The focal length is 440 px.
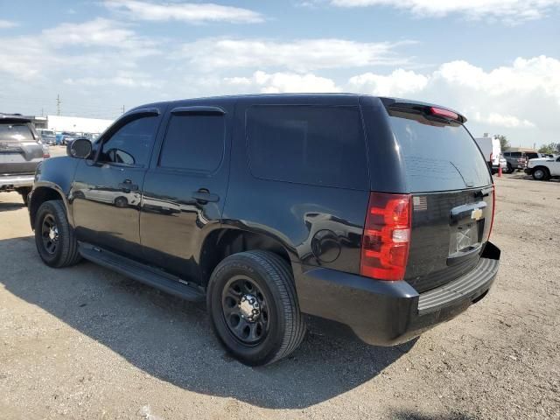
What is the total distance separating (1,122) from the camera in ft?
26.6

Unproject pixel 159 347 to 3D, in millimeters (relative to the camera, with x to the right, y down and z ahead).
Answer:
(-913, 1046, 3344)

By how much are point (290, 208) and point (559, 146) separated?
87480mm

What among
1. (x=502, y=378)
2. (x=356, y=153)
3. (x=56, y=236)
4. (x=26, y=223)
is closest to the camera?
(x=356, y=153)

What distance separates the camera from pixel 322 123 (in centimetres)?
282

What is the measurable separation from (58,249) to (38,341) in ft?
5.63

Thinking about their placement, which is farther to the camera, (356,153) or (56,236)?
(56,236)

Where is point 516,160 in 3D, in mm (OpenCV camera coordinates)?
(17161, -3584, 31953)

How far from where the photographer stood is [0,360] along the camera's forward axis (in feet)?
10.1

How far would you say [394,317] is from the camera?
248cm

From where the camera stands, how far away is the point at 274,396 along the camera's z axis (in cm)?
281

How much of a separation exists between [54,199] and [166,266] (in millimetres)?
2353

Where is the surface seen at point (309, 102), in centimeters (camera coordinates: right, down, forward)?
(19, -71, 291)

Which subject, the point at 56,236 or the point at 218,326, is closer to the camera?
the point at 218,326

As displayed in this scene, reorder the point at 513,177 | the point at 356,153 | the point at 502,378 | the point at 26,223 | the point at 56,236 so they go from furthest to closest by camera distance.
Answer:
the point at 513,177 → the point at 26,223 → the point at 56,236 → the point at 502,378 → the point at 356,153

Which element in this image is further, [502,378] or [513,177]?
[513,177]

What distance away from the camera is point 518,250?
6898 millimetres

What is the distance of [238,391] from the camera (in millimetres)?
2834

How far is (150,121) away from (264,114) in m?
1.39

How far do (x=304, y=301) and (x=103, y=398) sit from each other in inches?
53.9

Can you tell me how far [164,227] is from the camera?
3623mm

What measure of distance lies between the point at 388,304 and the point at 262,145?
1.38 m

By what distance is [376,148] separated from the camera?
2.56 meters
